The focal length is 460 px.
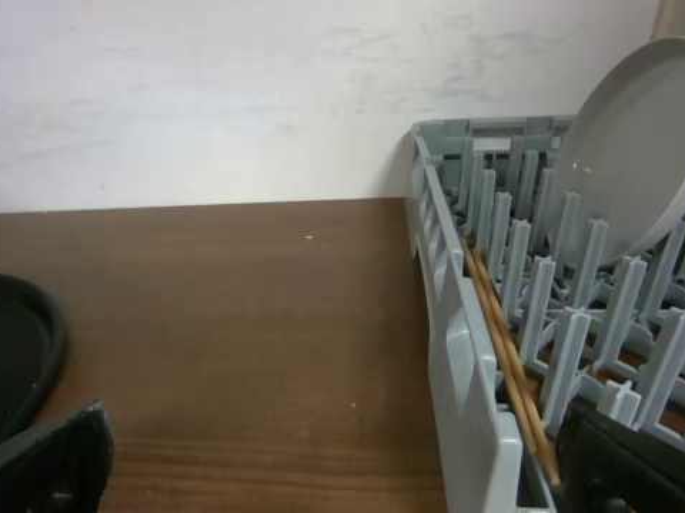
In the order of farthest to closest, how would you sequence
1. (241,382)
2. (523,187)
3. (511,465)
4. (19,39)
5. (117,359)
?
1. (19,39)
2. (523,187)
3. (117,359)
4. (241,382)
5. (511,465)

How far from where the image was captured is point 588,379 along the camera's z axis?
29.4 centimetres

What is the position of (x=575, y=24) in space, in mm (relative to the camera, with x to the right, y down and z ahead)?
(257, -256, 513)

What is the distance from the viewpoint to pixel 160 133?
0.58 m

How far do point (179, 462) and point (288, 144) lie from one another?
1.342 feet

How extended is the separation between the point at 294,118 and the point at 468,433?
45.4 centimetres

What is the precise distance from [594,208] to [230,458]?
35.2 centimetres

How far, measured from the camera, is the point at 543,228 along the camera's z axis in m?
0.45

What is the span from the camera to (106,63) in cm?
54.1

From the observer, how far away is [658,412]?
264 millimetres

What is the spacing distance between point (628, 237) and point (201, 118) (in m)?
0.47

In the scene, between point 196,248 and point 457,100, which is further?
point 457,100

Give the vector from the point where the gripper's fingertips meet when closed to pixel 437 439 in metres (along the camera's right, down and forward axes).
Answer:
(0.062, 0.079, 0.193)

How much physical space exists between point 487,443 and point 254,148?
1.612 ft

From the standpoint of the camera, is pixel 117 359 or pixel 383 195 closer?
pixel 117 359

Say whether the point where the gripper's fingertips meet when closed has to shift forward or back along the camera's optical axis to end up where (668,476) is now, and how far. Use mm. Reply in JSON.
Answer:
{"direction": "back", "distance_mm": 28}

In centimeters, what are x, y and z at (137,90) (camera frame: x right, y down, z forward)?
(-25.1, -20.4, 55.7)

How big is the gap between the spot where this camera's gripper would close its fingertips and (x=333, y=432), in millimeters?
216

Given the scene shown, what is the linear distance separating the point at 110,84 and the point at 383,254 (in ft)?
1.29

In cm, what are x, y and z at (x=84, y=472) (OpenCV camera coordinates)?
(-4.8, 4.0, 8.4)

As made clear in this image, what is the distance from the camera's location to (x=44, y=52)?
53.6cm

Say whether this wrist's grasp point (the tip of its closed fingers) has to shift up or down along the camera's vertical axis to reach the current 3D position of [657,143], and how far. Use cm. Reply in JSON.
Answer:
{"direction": "up", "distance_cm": 12.0}

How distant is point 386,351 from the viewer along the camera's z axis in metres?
0.36

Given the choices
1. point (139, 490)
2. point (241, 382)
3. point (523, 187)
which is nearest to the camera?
point (139, 490)

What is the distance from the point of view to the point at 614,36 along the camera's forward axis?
20.37 inches

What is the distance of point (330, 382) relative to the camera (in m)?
0.33

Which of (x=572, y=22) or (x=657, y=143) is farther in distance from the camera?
(x=572, y=22)
